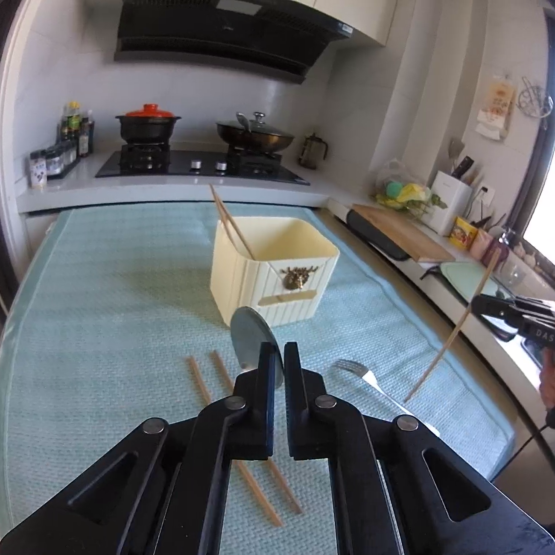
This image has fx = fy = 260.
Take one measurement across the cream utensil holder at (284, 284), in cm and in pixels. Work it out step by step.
Real size ~ 17.8 cm
Edges: (274, 325), (275, 217)
Size in the image = sqrt((275 - 274)**2 + (325 - 217)**2) = 108 px
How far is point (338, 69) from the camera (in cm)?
100.7
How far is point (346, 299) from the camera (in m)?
0.507
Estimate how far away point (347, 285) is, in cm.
53.9
